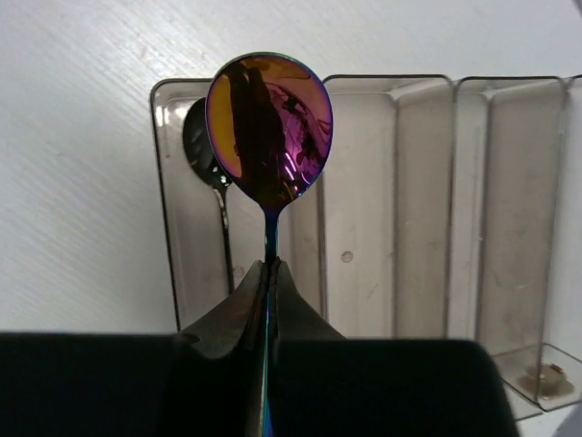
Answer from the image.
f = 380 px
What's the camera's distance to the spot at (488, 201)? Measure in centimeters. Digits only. 29.2
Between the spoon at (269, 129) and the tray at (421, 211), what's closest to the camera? spoon
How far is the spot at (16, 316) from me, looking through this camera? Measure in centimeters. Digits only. 22.1
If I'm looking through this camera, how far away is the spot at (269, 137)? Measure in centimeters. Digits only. 12.2
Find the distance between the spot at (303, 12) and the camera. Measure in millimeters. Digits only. 233
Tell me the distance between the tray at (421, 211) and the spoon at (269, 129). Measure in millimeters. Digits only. 188
